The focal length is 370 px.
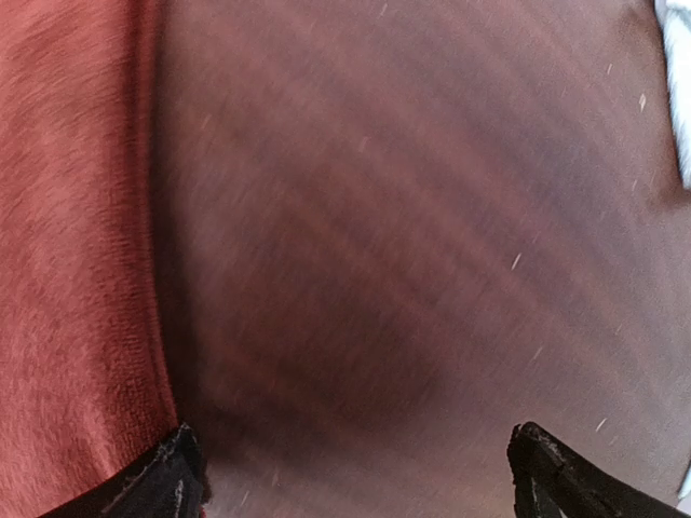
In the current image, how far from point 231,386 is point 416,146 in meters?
0.091

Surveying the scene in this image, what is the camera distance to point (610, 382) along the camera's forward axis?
140 mm

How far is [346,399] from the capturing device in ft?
0.347

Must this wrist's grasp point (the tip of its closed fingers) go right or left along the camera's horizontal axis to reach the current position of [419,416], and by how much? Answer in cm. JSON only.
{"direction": "right", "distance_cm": 2.1}

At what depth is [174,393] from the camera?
0.303ft

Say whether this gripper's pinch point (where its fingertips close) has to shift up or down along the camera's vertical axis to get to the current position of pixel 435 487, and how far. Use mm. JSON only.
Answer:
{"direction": "down", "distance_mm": 32}

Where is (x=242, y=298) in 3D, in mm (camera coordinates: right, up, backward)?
(-30, -11, -97)

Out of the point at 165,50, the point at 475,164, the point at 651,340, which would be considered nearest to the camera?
the point at 165,50

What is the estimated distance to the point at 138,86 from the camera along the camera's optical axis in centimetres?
8.3

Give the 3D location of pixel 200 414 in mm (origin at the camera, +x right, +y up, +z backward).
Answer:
(-44, -46, -94)

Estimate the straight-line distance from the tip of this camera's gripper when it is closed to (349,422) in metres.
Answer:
0.015

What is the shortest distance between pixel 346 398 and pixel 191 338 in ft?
0.160

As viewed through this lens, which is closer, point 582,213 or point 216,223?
point 216,223

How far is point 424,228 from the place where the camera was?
0.111m

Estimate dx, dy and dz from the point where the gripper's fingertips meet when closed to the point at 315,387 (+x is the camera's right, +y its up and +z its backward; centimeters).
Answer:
(-1.2, 1.6, -1.1)

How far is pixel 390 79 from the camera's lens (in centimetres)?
10.7

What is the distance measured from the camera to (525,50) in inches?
4.77

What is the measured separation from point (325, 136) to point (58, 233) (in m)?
0.078

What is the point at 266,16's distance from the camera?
0.314ft

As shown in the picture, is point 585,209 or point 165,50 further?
point 585,209

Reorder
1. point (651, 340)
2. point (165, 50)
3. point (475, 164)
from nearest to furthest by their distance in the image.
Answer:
point (165, 50) → point (475, 164) → point (651, 340)

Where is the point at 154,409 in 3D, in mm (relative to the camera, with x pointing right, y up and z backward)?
(-53, -42, -84)

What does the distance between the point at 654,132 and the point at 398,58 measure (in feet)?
0.527

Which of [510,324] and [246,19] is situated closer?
[246,19]

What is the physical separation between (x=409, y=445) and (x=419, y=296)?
0.052 metres

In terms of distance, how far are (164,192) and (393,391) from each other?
90 mm

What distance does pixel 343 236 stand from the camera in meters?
0.104
